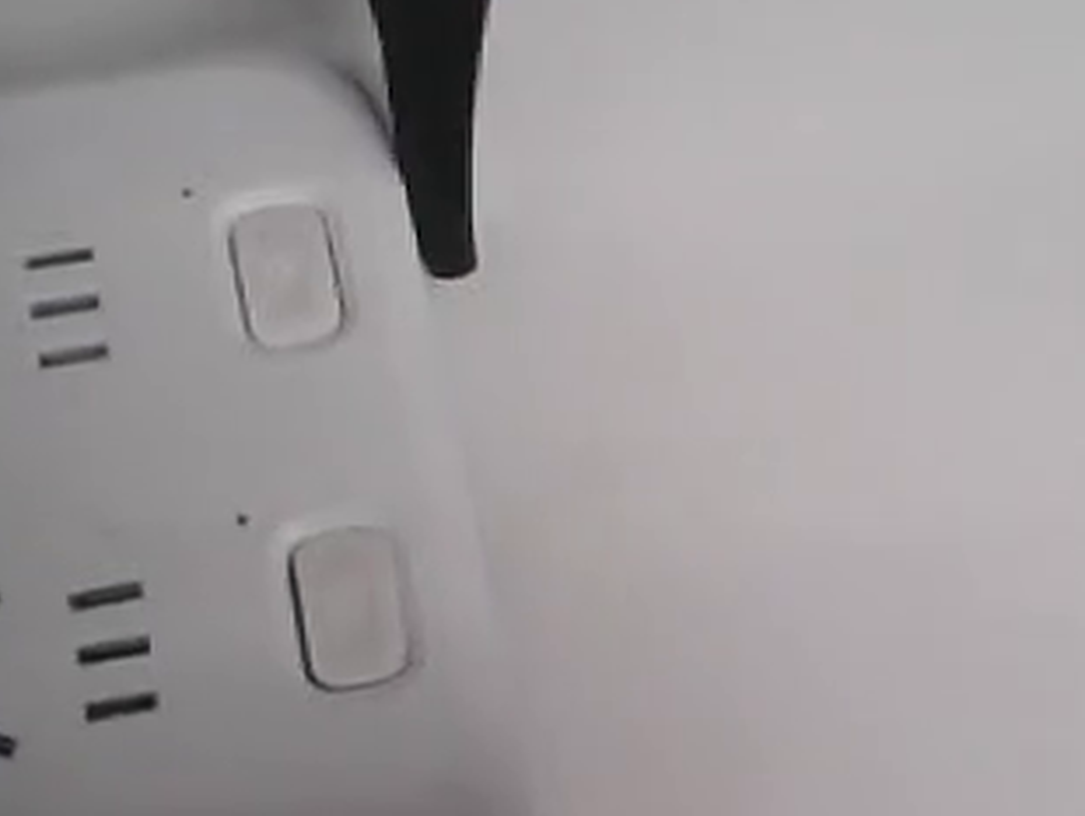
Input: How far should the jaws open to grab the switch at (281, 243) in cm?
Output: Somewhere near 1.1cm.
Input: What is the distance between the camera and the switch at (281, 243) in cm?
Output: 20.0cm.
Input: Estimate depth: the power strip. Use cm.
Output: About 18.7cm from the camera.
